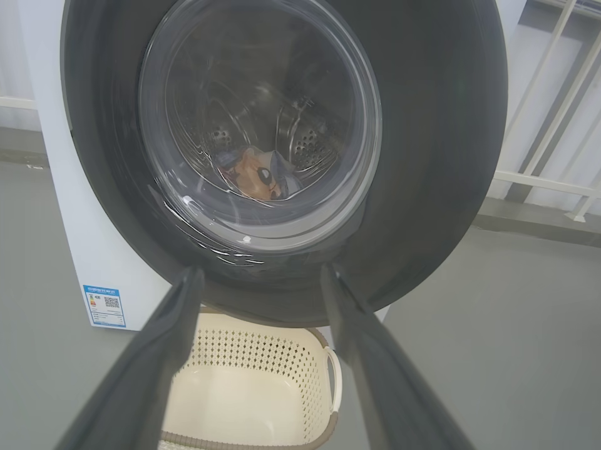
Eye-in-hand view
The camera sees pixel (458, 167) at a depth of 11 inches.
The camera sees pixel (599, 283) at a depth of 42 inches.
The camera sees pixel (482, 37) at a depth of 9 inches.
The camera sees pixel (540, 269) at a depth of 43 inches.
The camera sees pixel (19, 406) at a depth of 17 inches.
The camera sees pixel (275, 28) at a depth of 14 inches.
